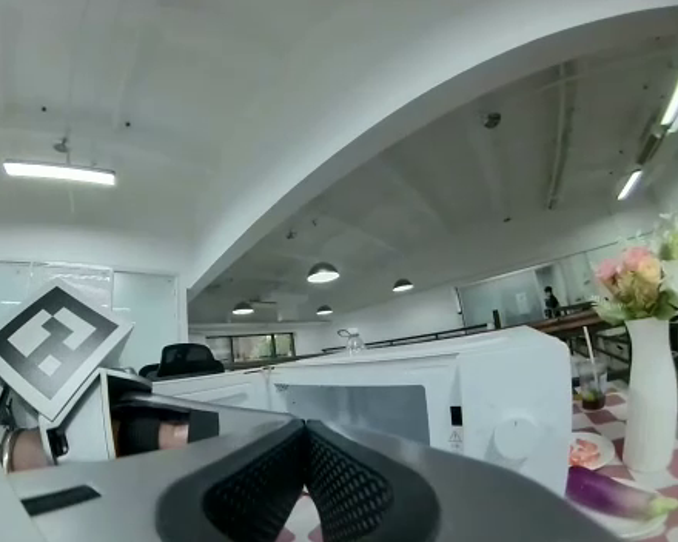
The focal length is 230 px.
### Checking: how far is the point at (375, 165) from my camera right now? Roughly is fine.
299 centimeters

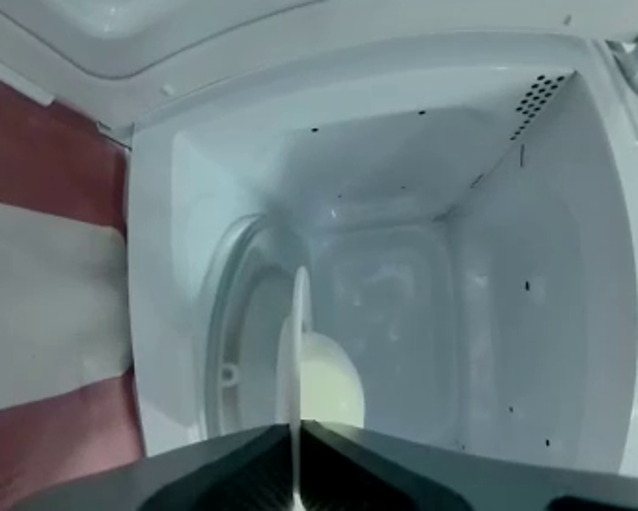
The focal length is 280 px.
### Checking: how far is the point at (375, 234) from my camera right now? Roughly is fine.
34 centimeters

